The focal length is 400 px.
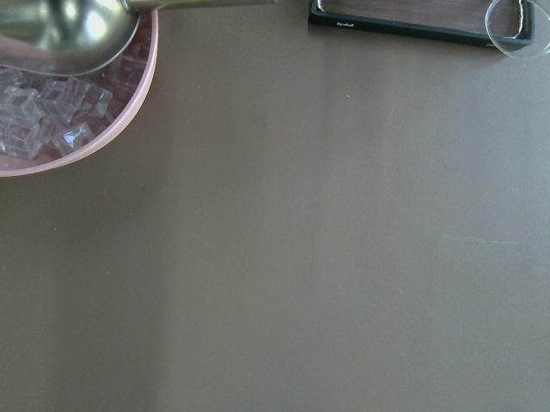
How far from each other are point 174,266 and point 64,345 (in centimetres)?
11.6

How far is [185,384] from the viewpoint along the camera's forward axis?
0.35m

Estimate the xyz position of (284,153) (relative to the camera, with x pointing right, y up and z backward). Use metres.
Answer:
(0.008, 0.047, -0.365)

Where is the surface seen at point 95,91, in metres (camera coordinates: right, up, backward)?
(-0.132, 0.083, -0.290)

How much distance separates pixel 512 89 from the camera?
0.39 m

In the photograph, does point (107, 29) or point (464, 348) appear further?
point (464, 348)

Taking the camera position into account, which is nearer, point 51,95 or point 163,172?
point 51,95

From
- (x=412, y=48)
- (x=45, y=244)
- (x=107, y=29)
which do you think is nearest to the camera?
(x=107, y=29)

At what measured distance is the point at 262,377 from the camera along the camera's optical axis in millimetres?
362

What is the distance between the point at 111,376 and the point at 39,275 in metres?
0.11

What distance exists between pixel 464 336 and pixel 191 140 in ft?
1.04

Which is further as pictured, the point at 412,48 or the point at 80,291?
the point at 412,48

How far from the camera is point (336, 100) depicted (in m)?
0.37

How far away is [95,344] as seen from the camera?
13.73 inches

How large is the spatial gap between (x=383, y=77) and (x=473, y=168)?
0.12 m

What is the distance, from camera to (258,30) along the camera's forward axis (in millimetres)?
364

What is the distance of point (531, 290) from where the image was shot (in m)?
0.39

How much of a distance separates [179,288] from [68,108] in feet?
0.57

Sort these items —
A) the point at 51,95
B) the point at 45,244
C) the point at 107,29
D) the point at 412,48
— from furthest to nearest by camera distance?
the point at 412,48, the point at 45,244, the point at 51,95, the point at 107,29

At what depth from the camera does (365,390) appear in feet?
1.22

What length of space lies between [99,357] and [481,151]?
0.40 m

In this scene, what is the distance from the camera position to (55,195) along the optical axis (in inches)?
13.64

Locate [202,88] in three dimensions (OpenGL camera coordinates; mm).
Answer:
(-67, 105, -359)
